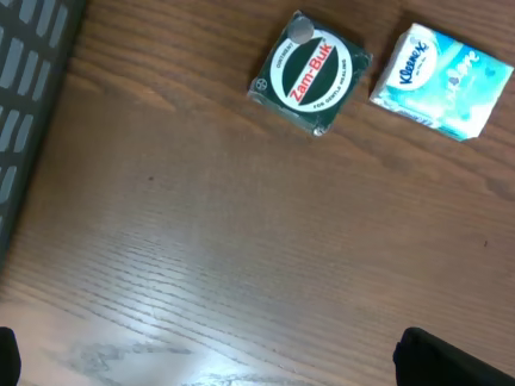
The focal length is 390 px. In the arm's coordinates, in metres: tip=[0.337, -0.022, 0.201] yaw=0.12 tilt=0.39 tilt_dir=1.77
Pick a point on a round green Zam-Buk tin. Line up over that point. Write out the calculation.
Round green Zam-Buk tin: at (308, 74)
Going straight down, the gripper lands at: (211, 241)
Gap right in the picture ≈ 0.066 m
Gap up in the picture ≈ 0.120 m
Picture right, in the arm's axes = (cos(yaw), sin(yaw)) = (cos(0.12), sin(0.12)) = (0.993, 0.120)
Picture up, in the arm's axes = (-sin(yaw), cos(yaw)) = (-0.120, 0.993)
Move = gap right × picture right + gap up × picture up = 0.066 × (0.993, 0.120) + 0.120 × (-0.120, 0.993) = (0.051, 0.127) m
Goal = tip + move = (0.337, -0.022) + (0.051, 0.127) = (0.388, 0.105) m
Length of the move = √(0.051² + 0.127²) = 0.137 m
Lined up before moving (within 0.02 m)? 0.137 ≥ 0.02, so no
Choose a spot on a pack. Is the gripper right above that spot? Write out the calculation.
Pack: at (441, 81)
Going straight down, the gripper lands at: (211, 241)
Gap right in the picture ≈ 0.154 m
Gap up in the picture ≈ 0.113 m
Picture right, in the arm's axes = (cos(yaw), sin(yaw)) = (cos(0.12), sin(0.12)) = (0.993, 0.120)
Picture up, in the arm's axes = (-sin(yaw), cos(yaw)) = (-0.120, 0.993)
Move = gap right × picture right + gap up × picture up = 0.154 × (0.993, 0.120) + 0.113 × (-0.120, 0.993) = (0.139, 0.131) m
Goal = tip + move = (0.337, -0.022) + (0.139, 0.131) = (0.476, 0.109) m
Length of the move = √(0.139² + 0.131²) = 0.191 m
Lined up (within 0.02 m)? 0.191 ≥ 0.02, so no
